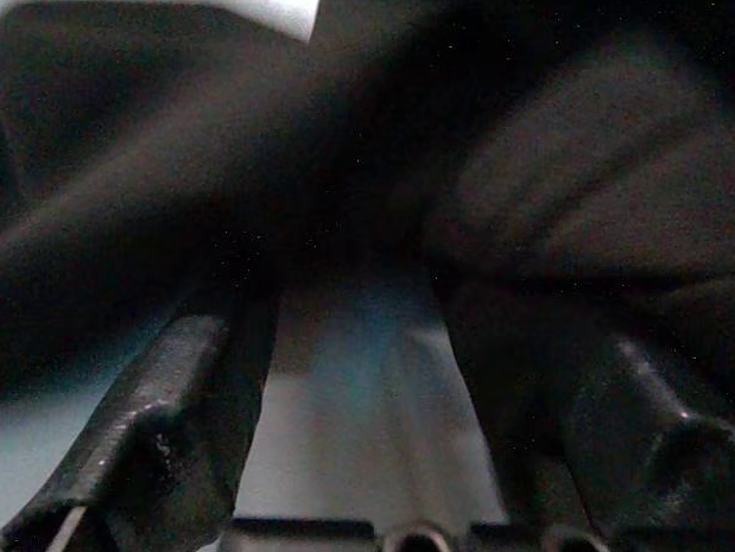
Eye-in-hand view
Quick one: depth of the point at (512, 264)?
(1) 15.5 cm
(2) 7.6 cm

2

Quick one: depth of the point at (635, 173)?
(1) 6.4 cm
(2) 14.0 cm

1

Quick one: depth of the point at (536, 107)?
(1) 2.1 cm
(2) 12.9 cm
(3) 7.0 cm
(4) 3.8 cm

3

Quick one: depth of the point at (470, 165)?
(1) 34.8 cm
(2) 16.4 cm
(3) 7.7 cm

3

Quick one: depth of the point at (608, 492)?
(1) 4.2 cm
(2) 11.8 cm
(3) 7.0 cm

3

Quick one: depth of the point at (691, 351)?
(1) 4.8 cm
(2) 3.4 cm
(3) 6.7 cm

3

